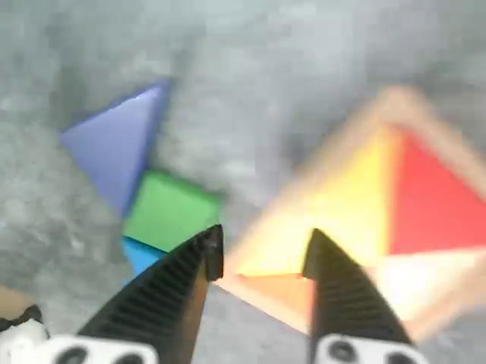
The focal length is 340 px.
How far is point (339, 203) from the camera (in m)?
0.167
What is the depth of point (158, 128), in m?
0.166
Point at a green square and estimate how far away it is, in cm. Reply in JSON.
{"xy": [171, 216], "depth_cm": 17.2}
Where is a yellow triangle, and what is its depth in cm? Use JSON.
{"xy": [334, 216], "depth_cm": 17.1}
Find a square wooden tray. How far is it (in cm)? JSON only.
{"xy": [395, 106], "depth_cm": 14.9}
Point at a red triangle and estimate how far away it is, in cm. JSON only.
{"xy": [433, 197], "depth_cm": 16.1}
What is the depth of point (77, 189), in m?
0.185
